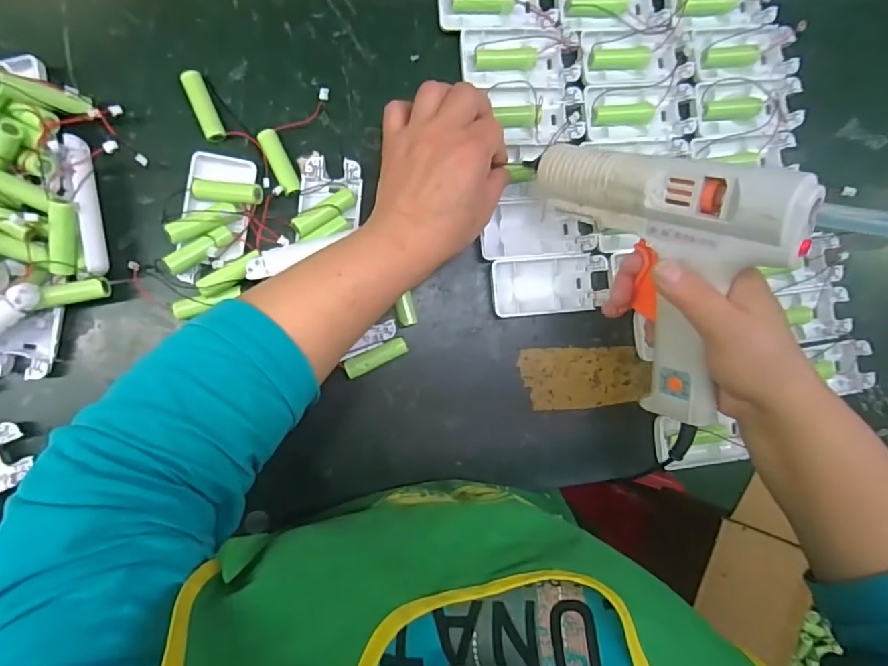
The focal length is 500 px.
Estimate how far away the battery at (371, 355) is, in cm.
38.7
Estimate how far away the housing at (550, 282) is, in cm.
40.5
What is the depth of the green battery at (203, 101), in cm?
37.3
